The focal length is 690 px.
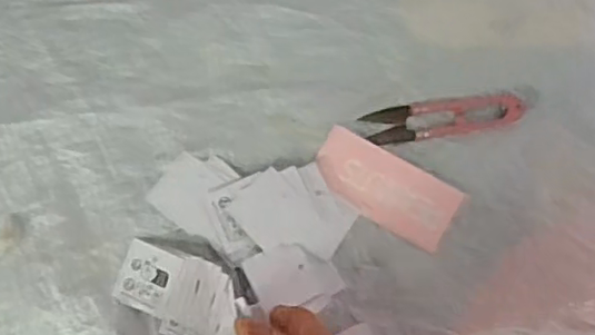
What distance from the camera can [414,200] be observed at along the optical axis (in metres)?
0.44

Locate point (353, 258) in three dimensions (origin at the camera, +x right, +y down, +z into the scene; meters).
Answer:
(0.036, 0.059, 0.443)

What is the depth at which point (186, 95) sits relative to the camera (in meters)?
0.45

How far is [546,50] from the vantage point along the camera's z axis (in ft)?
1.43

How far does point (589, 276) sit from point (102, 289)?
0.31 m

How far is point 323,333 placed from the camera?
1.278 feet

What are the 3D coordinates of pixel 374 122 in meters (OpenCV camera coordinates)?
(0.050, -0.029, 0.448)

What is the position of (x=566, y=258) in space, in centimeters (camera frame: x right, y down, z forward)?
(16.5, 5.6, 41.5)

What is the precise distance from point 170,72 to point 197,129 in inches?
1.58

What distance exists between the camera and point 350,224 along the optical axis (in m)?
0.44

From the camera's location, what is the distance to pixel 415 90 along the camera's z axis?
0.45 m

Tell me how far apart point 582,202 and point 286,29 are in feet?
0.71

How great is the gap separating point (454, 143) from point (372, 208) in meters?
0.07

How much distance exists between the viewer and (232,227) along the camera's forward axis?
1.444 feet

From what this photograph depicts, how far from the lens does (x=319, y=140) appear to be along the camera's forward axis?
0.45 metres

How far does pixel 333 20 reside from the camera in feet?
1.47

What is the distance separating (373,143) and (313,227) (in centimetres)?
6.7

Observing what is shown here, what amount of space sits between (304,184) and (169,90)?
0.346ft
